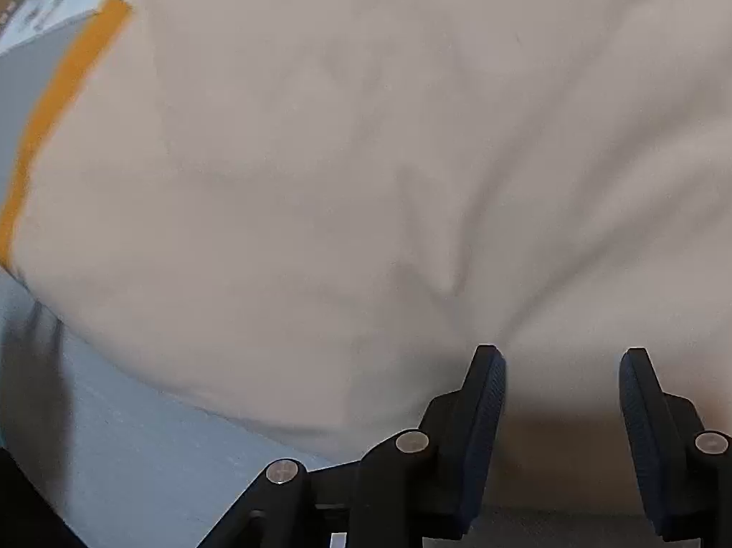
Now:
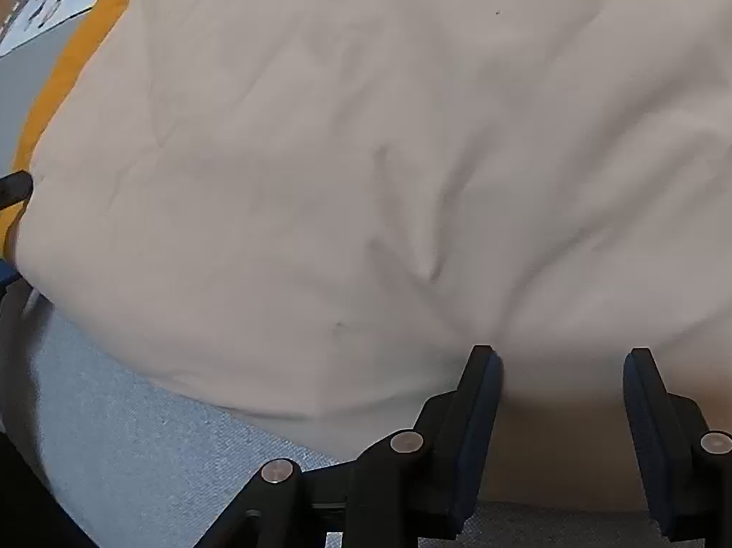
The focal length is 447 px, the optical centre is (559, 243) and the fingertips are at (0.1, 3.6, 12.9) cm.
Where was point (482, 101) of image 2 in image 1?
[497, 124]
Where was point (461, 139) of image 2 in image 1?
[478, 160]
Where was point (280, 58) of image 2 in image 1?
[297, 75]
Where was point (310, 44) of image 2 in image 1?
[327, 62]
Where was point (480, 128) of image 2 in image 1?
[496, 150]
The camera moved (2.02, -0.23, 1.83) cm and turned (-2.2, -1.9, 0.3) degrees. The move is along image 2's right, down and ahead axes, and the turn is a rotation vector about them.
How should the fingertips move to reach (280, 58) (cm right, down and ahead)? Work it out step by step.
Match in image 1: (297, 75)
Lens distortion: too large to triangulate
Estimated depth ≈ 15.6 cm
Right of the camera ≈ -12.3 cm
Down from the camera ≈ -8.2 cm
Offset = (right, down, depth) − fingertips = (-12.3, -8.2, 15.6) − (0.1, 3.6, 12.9) = (-12.4, -11.8, 2.7) cm
Is that point where the fingertips would close? no
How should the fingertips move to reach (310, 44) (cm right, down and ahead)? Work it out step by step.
Match in image 1: (327, 62)
Lens distortion: too large to triangulate
Estimated depth ≈ 15.8 cm
Right of the camera ≈ -10.8 cm
Down from the camera ≈ -8.7 cm
Offset = (right, down, depth) − fingertips = (-10.8, -8.7, 15.8) − (0.1, 3.6, 12.9) = (-10.9, -12.3, 2.9) cm
Is that point where the fingertips would close? no
